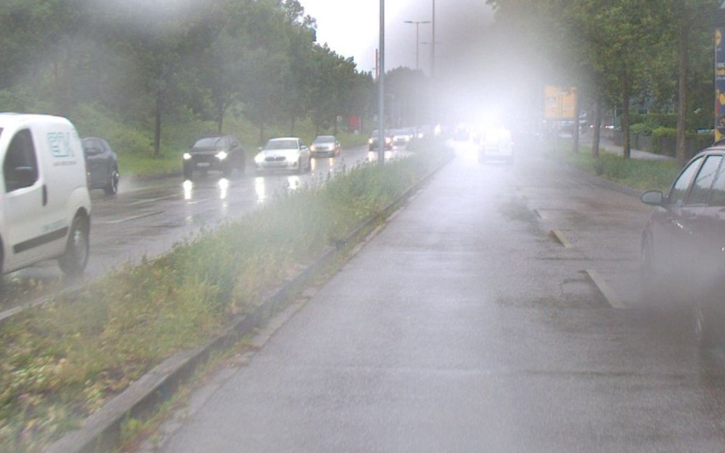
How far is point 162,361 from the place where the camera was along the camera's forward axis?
7.38m

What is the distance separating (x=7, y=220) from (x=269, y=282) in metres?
2.64

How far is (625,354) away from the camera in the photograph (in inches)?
331

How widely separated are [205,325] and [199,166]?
4286cm

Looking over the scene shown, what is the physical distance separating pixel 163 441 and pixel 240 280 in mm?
3115

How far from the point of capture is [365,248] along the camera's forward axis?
16.1m

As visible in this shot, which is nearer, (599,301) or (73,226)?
(599,301)

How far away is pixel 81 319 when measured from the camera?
28.9 ft

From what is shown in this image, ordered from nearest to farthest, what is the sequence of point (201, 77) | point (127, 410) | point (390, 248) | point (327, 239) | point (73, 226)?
point (127, 410) < point (73, 226) < point (327, 239) < point (390, 248) < point (201, 77)

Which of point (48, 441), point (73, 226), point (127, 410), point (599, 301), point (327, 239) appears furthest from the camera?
point (327, 239)

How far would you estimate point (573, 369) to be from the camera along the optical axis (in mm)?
7979

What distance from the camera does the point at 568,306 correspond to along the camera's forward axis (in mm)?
10846

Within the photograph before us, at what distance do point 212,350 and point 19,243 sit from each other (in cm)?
456

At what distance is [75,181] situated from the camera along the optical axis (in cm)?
1341

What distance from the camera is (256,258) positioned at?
35.0 feet

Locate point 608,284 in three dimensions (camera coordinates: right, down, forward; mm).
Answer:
(2545, 576, 12355)

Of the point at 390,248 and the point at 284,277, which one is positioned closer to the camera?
the point at 284,277

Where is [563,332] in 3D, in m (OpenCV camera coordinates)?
(1.57, 0.79, 9.44)

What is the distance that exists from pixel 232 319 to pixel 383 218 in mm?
12450

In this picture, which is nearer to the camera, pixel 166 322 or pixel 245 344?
pixel 166 322

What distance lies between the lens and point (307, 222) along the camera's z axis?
13.3m

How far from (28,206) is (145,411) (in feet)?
20.7

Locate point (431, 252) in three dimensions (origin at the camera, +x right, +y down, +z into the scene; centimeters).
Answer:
(89, 32, 1568)
